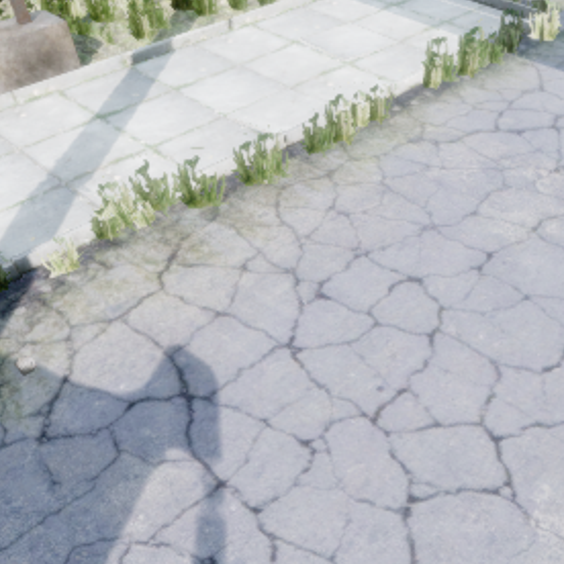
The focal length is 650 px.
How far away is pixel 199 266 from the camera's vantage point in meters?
5.97

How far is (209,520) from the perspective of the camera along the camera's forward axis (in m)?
3.95

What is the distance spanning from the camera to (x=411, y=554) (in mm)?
3574

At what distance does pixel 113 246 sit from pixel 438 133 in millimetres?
3688

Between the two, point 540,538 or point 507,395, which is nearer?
point 540,538

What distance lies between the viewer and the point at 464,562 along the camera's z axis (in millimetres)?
3486

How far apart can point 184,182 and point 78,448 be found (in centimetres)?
288

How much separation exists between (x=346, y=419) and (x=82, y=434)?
180cm

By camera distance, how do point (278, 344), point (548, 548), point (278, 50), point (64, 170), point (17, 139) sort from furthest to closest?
point (278, 50), point (17, 139), point (64, 170), point (278, 344), point (548, 548)

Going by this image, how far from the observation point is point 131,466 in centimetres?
435

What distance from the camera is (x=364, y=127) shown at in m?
7.70

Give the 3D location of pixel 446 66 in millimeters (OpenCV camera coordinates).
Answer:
(2081, -2585, 8363)

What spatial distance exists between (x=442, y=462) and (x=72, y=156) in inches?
214

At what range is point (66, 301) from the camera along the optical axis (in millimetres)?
5775

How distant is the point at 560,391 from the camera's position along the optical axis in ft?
14.4

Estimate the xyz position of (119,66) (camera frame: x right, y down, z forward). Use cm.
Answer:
(-197, -264, 938)

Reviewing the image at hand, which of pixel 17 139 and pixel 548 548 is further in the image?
pixel 17 139

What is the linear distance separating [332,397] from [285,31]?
6.94 meters

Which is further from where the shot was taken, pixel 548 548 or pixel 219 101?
pixel 219 101

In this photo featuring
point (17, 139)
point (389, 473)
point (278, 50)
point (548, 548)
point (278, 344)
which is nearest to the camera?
point (548, 548)

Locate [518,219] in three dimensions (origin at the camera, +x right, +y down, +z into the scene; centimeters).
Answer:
(224, -57, 607)

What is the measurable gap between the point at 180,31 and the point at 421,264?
20.4 ft

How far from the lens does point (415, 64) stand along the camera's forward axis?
8.93 metres
